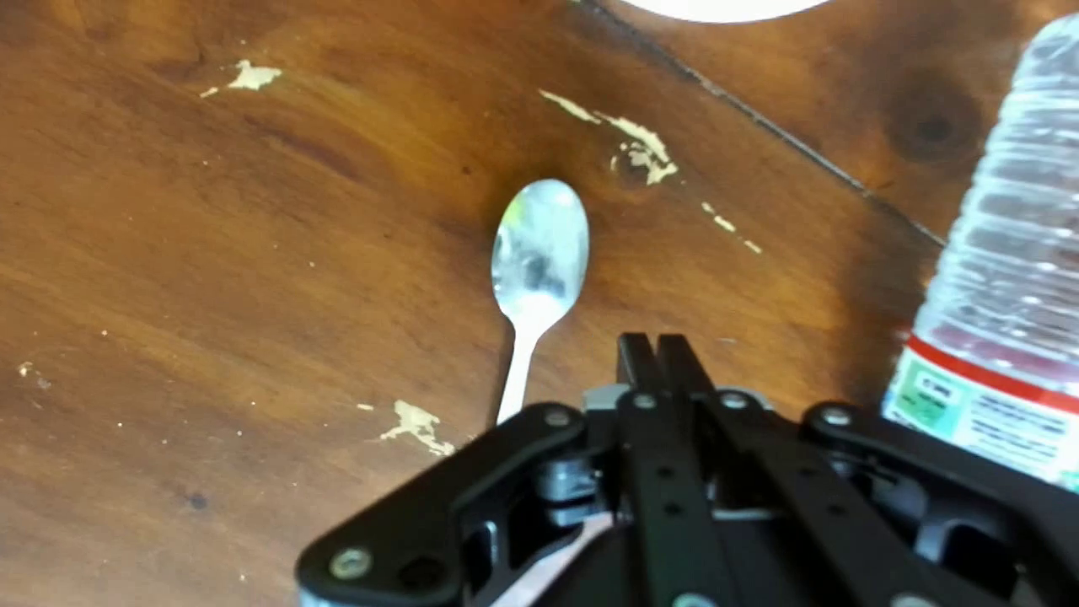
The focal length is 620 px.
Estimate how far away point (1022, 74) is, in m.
0.185
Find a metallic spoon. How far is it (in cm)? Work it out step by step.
Pixel: (540, 249)
Endpoints: (496, 301), (576, 301)
Apparent span = 576 - 496 = 80 px
True span ≈ 2.6 cm
Distance = focal length · true span / apparent span = 620 · 2.6 / 80 = 20.1 cm
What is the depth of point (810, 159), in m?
0.203
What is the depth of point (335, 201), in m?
0.198
